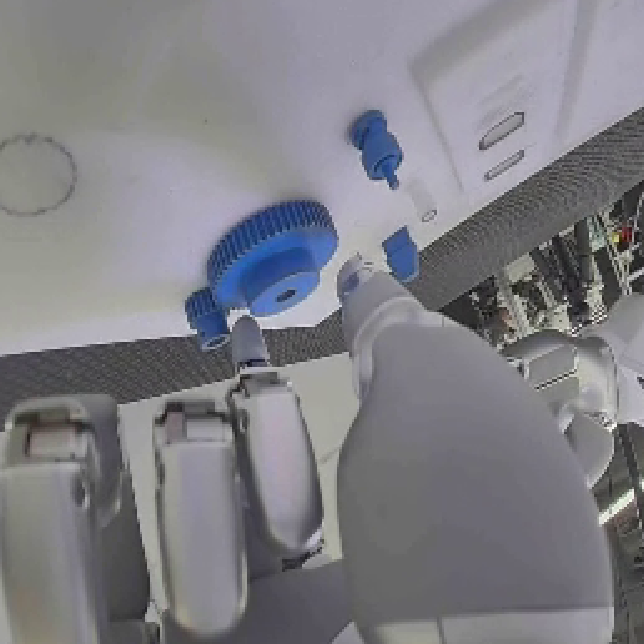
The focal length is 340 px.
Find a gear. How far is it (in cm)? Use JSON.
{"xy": [268, 255], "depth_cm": 13.0}
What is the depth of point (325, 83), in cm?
8.1
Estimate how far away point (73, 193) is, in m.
0.068
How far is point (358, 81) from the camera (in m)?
0.085
